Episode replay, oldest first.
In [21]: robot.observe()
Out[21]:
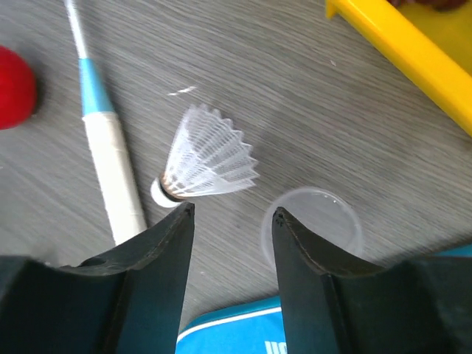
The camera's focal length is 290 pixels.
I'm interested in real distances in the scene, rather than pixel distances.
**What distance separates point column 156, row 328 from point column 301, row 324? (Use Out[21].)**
4.2 cm

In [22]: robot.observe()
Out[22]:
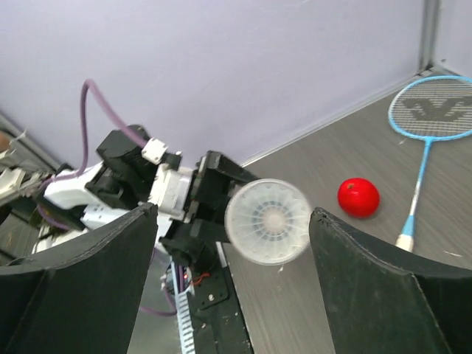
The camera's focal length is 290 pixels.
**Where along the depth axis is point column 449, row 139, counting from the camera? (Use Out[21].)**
17.5 cm

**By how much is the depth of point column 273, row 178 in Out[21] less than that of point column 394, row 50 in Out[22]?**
56.9 cm

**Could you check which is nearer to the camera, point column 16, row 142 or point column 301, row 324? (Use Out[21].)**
Point column 301, row 324

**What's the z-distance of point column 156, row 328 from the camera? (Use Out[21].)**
8.3 cm

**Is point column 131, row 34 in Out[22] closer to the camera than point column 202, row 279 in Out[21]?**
No

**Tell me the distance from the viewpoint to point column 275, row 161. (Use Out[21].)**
20.9 cm

